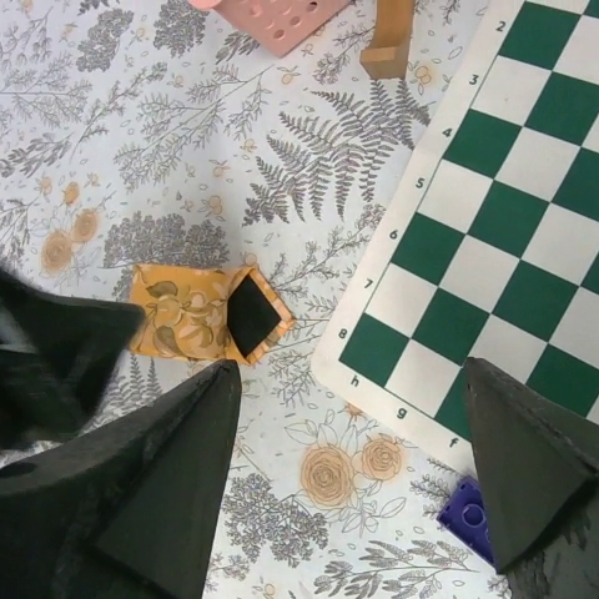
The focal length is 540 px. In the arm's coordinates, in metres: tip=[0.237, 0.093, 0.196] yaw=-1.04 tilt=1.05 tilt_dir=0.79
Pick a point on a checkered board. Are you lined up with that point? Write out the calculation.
Checkered board: pixel (588, 156)
Spot straight below the gripper: (484, 371)
Offset right in the picture: about 0.066 m
Offset up in the picture: about 0.124 m
Picture right, in the arm's axes = (cos(yaw), sin(yaw)) = (cos(-1.04), sin(-1.04)) = (0.506, -0.862)
Picture up, in the arm's axes = (-sin(yaw), cos(yaw)) = (0.862, 0.506)
Move = offset right * picture right + offset up * picture up = 0.066 * (0.506, -0.862) + 0.124 * (0.862, 0.506) = (0.140, 0.006) m
Target = tip + move = (0.237, 0.093) + (0.140, 0.006) = (0.377, 0.099) m
Distance to move = sqrt(0.140^2 + 0.006^2) = 0.140 m
Lined up (within 0.02 m)? 0.140 >= 0.02, so no
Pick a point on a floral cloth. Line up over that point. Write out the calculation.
Floral cloth: pixel (125, 144)
Spot straight below the gripper: (484, 371)
Offset right in the picture: about -0.300 m
Offset up in the picture: about 0.197 m
Picture right, in the arm's axes = (cos(yaw), sin(yaw)) = (cos(-1.04), sin(-1.04)) = (0.506, -0.862)
Picture up, in the arm's axes = (-sin(yaw), cos(yaw)) = (0.862, 0.506)
Move = offset right * picture right + offset up * picture up = -0.300 * (0.506, -0.862) + 0.197 * (0.862, 0.506) = (0.018, 0.358) m
Target = tip + move = (0.237, 0.093) + (0.018, 0.358) = (0.255, 0.451) m
Distance to move = sqrt(0.018^2 + 0.358^2) = 0.358 m
Lined up to begin with (within 0.02 m)? 0.358 >= 0.02, so no
